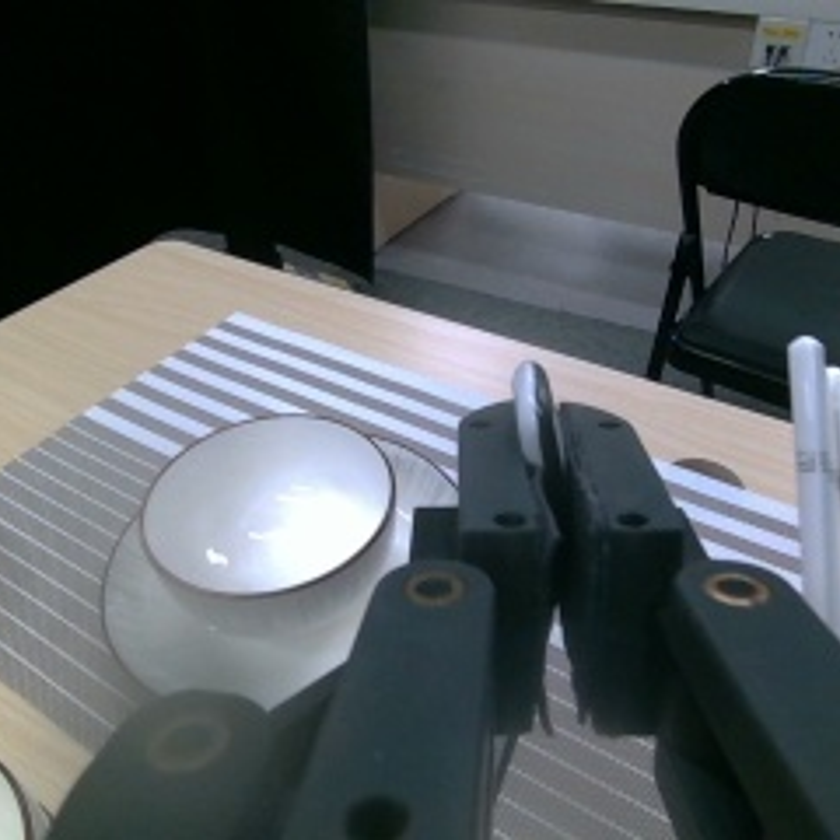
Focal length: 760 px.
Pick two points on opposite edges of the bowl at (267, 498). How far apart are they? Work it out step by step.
Physical size ≈ 11.3 cm
Edge pixels: (141, 537), (389, 475)
Size in pixels = √((389 - 141)² + (537 - 475)²) = 256 px
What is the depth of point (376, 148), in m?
1.889
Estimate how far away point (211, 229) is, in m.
1.841
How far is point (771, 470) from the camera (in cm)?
46.0
